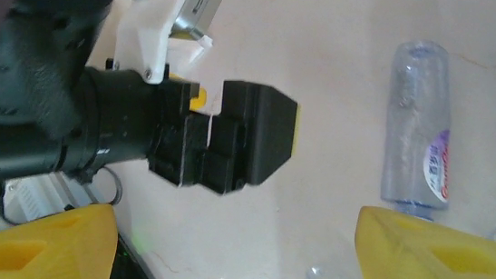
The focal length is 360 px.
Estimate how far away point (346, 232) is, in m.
0.355
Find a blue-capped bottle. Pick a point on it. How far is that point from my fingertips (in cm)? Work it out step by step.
Where the fingertips would meet: pixel (236, 223), depth ≈ 9.4 cm
Blue-capped bottle: pixel (415, 173), depth ≈ 30.0 cm
Ahead = object depth - fingertip depth = 30.0 - 9.4 = 20.6 cm
Right of the fingertips ≈ 15.5 cm
Down from the fingertips ≈ 3.2 cm
Straight-line distance = √(ahead² + right² + down²) = √(20.6² + 15.5² + 3.2²) = 26.0 cm
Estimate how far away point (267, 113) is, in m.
0.201
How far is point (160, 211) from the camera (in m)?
0.464
